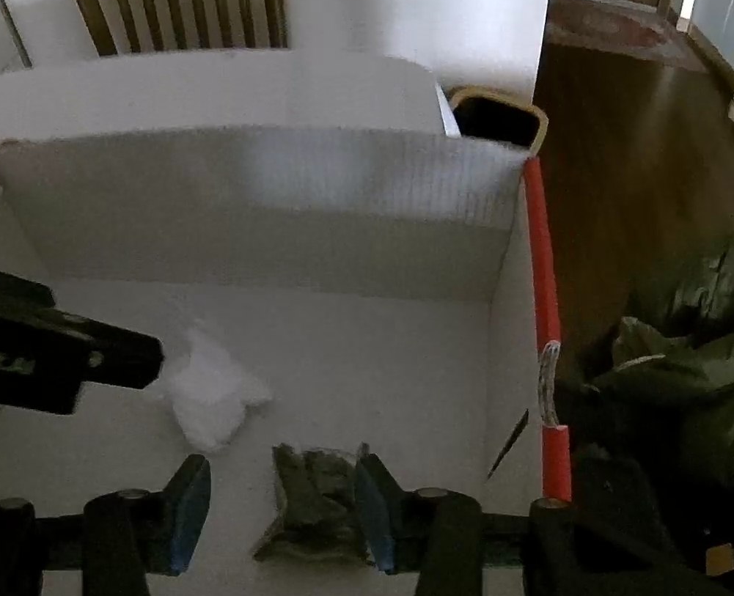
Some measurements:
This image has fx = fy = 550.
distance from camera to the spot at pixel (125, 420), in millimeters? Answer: 252mm.
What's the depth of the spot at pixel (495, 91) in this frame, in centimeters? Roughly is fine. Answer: 118cm.
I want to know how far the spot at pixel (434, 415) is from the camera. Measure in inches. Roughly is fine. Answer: 10in.
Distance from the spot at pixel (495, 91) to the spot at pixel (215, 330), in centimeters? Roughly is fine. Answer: 109cm.
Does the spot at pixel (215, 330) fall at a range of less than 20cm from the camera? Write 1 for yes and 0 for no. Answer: 0
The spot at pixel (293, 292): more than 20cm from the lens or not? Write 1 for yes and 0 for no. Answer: 1
